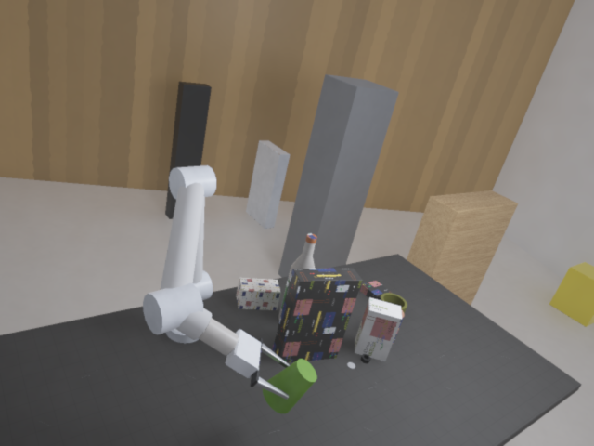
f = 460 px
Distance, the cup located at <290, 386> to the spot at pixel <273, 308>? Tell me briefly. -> Roughly 1.7 feet in a straight line.
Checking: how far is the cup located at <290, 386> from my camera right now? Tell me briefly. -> Maybe 3.1 feet.
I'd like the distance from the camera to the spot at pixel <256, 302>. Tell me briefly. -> Close to 4.7 feet.
